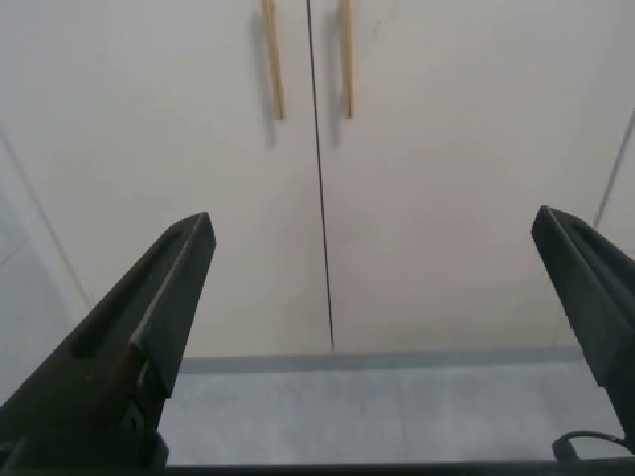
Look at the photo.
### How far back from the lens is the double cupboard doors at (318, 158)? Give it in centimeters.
59.2 centimetres

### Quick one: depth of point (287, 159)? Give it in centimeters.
59.3 centimetres

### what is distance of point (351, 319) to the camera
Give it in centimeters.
78.2 centimetres

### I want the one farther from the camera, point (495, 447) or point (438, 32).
Point (495, 447)

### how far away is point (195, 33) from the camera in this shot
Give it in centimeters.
50.1 centimetres

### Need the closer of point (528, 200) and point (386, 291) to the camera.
Point (528, 200)

